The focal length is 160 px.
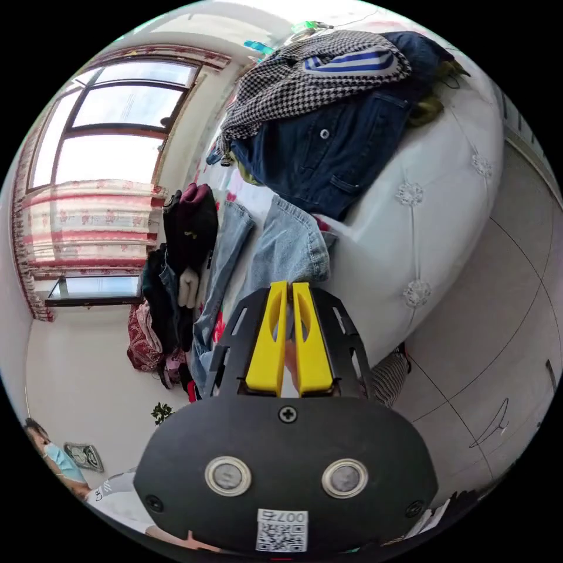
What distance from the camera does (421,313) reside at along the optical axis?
14.4cm

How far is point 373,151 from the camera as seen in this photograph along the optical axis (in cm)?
14.8

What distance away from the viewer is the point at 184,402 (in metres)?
1.219

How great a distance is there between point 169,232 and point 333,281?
0.576 metres

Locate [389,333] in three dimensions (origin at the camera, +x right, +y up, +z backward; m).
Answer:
(0.124, -0.055, -0.164)

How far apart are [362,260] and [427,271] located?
0.251ft

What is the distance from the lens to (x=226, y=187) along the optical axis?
1.693ft

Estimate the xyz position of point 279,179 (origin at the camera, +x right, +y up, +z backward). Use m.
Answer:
(-0.007, 0.192, -0.258)

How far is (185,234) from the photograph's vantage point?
0.508 m

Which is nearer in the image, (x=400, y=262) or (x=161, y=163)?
(x=400, y=262)

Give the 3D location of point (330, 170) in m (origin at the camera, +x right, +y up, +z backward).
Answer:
(0.067, 0.164, -0.195)

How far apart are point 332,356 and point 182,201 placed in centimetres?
58.6

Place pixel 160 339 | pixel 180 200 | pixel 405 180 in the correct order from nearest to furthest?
1. pixel 405 180
2. pixel 180 200
3. pixel 160 339

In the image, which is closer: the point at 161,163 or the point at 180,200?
the point at 180,200

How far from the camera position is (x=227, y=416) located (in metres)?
0.043

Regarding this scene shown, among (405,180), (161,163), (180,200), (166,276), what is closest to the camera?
(405,180)

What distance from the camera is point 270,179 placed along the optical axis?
10.47 inches

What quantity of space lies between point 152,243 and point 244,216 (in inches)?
62.82

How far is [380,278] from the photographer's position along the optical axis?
16.6 cm

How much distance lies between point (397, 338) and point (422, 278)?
7.6 cm

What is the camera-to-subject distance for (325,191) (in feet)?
0.660

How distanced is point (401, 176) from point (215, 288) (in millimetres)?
486

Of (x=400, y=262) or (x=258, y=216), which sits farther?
(x=258, y=216)
